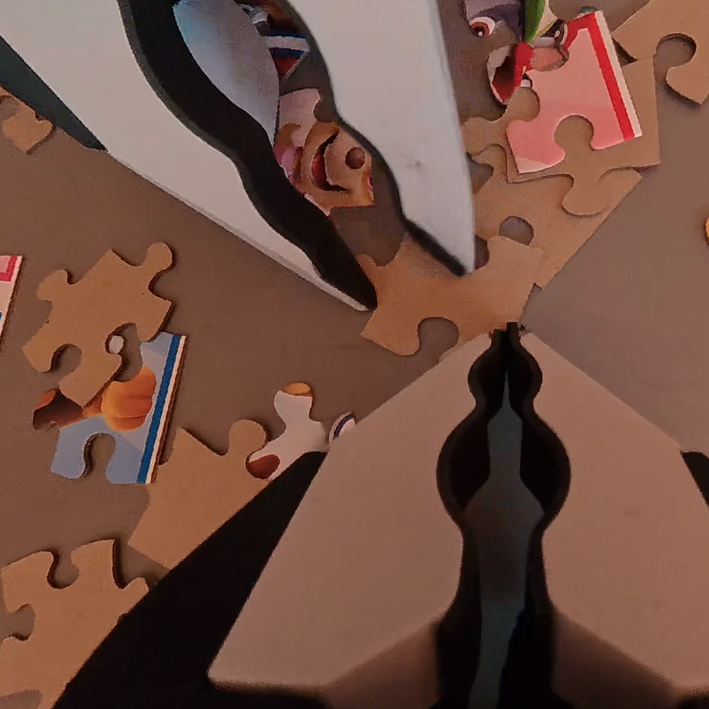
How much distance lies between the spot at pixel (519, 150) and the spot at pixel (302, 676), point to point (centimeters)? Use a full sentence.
The spot at pixel (519, 150) and the spot at pixel (302, 676) sit about 14.3 cm from each other.
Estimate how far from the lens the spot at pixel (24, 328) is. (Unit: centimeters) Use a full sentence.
The spot at pixel (24, 328) appears at a camera distance of 22.1 cm.
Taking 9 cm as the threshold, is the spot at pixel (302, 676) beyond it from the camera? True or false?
False.
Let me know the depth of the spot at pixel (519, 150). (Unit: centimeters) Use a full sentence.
From the lens, the spot at pixel (519, 150) is about 16.6 cm away.
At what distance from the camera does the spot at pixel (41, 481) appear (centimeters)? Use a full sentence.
From the viewpoint of this photo, the spot at pixel (41, 481) is 20.2 cm away.
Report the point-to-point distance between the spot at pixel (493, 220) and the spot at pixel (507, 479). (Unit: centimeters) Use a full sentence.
Between the spot at pixel (493, 220) and the spot at pixel (507, 479), the distance is 6.9 cm.
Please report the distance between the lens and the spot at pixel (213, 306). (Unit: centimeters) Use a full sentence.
The photo places the spot at pixel (213, 306) at a depth of 19.4 cm.
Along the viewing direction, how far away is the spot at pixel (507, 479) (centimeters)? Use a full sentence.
Measured from the camera, the spot at pixel (507, 479) is 14.3 cm away.
